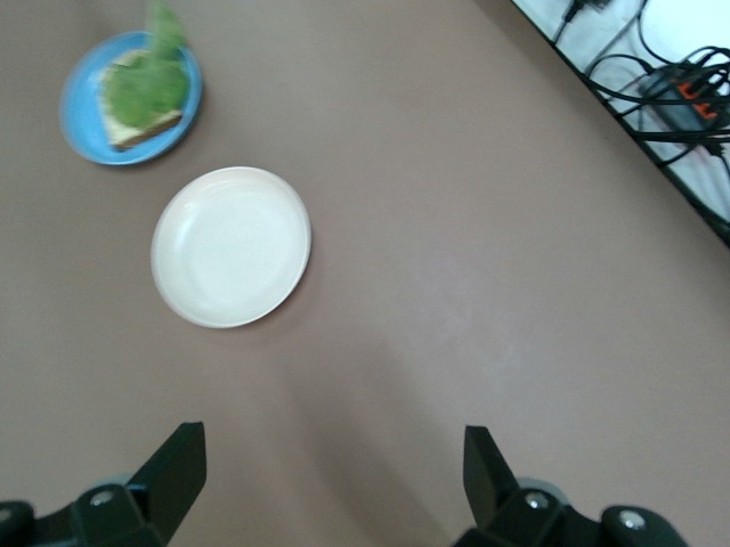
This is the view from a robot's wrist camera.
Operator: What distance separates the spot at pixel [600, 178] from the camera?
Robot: 0.497 meters
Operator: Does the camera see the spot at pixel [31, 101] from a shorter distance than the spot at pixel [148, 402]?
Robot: No
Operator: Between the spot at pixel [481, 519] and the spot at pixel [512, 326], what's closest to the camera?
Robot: The spot at pixel [481, 519]
